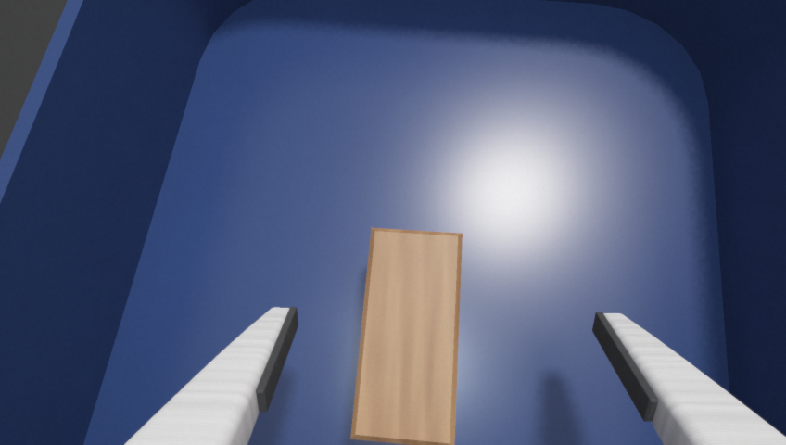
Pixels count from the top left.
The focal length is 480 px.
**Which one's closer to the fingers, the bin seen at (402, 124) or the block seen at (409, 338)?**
The block is the nearer one.

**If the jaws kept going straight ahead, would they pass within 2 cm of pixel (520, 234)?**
No

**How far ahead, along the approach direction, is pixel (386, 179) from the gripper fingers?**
Around 6 cm forward.

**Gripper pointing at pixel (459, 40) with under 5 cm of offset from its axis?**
No

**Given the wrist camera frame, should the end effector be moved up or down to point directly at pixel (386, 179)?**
It's up.

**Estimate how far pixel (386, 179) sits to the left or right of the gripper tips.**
From here, 2 cm to the left.

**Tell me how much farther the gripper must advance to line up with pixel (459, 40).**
Pixel (459, 40) is 10 cm ahead.

